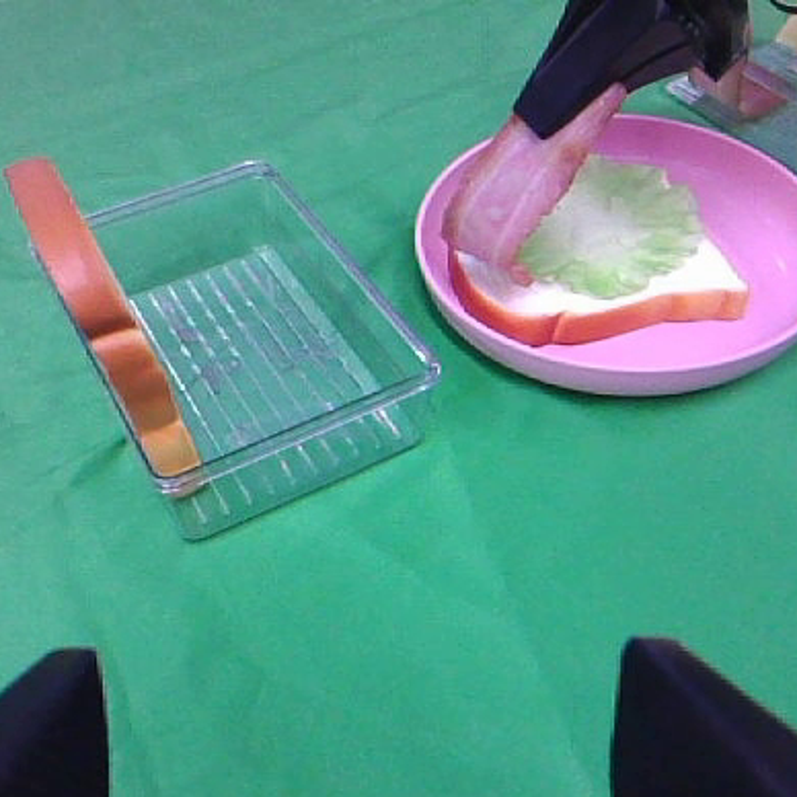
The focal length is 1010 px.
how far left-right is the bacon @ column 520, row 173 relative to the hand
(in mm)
Close to 80 mm to the right.
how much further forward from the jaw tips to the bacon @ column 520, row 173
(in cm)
Approximately 37.2 cm.
